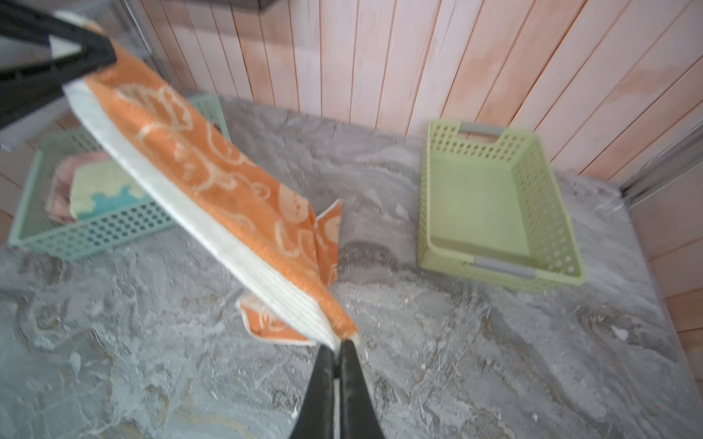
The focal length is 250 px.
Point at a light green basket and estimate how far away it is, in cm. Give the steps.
Position in the image: (494, 205)
Edge pixels: (497, 284), (512, 129)
Apparent size = sqrt((512 - 497)^2 + (284 - 129)^2) = 156 px
True size: about 29.0 cm
Distance from the camera = focal length * true size / apparent size = 250 * 29.0 / 156 = 46.5 cm
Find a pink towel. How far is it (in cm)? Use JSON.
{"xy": [64, 178], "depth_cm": 47.2}
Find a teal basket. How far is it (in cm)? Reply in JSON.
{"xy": [95, 231], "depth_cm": 40.6}
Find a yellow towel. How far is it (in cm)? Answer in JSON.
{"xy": [103, 186], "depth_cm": 43.9}
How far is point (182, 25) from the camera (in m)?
0.592
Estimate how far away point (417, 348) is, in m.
0.356
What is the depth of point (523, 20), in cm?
40.2
